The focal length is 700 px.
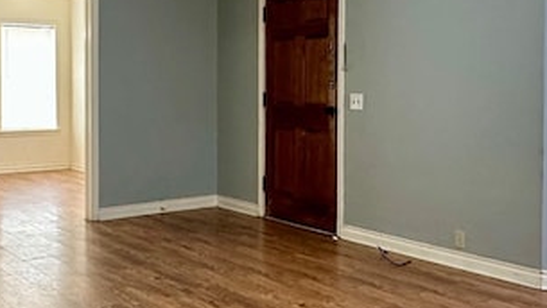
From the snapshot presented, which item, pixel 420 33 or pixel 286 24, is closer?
pixel 420 33

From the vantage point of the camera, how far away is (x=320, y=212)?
5.76 metres

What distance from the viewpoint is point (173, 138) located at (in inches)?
255

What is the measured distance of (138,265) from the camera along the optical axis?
4.58 m

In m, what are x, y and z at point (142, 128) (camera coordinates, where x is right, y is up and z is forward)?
(-1.19, 0.23, 6.24)

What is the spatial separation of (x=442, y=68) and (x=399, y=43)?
41cm

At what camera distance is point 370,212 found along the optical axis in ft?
17.5

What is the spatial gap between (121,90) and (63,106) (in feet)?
12.1

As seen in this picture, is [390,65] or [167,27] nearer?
[390,65]

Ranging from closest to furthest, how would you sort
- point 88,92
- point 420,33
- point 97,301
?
point 97,301, point 420,33, point 88,92

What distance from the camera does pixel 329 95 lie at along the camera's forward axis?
18.4ft

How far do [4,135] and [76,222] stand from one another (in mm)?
3603

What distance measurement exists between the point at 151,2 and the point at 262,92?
1297mm

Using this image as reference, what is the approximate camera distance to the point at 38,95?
30.2 feet

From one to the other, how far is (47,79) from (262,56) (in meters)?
4.28

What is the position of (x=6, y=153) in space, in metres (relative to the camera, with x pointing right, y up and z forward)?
(-3.50, 0.00, 8.91)

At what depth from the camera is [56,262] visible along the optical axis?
4.60m

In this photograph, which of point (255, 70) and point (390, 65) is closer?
point (390, 65)

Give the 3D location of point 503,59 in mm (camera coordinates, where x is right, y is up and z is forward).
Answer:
(1398, 584, 4413)

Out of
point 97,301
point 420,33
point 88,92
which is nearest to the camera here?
point 97,301

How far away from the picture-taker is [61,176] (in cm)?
873

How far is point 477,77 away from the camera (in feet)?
15.0

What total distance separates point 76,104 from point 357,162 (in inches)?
209
